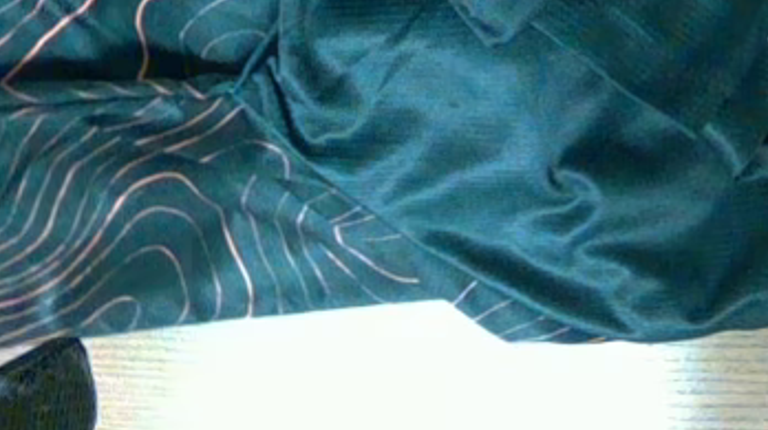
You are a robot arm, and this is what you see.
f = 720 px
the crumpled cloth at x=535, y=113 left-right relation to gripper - Right
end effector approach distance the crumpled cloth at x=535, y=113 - 0.12 m
